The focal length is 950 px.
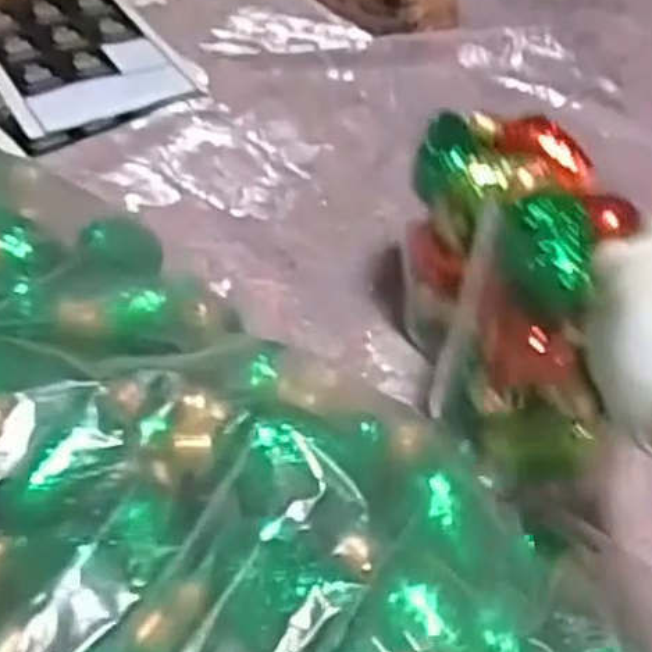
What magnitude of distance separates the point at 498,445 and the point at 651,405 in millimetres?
182

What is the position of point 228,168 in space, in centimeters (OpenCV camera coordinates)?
(-8.7, -14.2, 87.7)

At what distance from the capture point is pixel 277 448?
1.485ft

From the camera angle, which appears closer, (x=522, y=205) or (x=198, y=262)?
(x=522, y=205)

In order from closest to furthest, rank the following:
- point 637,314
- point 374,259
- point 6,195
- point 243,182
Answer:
point 637,314 → point 6,195 → point 374,259 → point 243,182

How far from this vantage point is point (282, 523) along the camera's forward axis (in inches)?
17.17

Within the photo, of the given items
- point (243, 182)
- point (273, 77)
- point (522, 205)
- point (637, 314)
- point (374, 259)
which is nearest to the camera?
point (637, 314)

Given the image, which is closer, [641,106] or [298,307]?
[298,307]

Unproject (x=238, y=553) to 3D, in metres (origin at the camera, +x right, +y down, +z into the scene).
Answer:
(-0.039, 0.102, 0.425)

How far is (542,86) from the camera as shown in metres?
0.955

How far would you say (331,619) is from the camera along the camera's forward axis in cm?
40.6

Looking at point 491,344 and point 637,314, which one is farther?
point 491,344

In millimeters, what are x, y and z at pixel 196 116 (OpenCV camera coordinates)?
(-123, -202, 935)

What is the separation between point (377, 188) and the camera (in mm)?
839

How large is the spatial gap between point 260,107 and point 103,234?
0.379 metres

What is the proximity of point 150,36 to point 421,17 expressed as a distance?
292 millimetres

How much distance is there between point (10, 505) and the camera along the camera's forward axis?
0.444m

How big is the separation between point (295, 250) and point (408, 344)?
0.455 feet

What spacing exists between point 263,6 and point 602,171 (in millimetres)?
502

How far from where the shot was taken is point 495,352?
545 mm

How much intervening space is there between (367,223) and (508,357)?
0.944 ft

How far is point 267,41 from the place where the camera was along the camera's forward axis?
1.052 metres

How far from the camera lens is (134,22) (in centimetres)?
106.3
